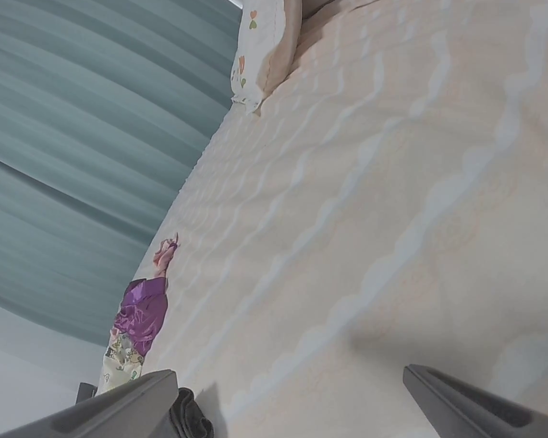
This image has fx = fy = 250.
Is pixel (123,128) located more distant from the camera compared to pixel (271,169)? Yes.
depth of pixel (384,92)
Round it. 8 in.
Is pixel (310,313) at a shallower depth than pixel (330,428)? No.
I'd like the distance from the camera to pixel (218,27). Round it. 48 in.
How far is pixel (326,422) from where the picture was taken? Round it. 4 in.
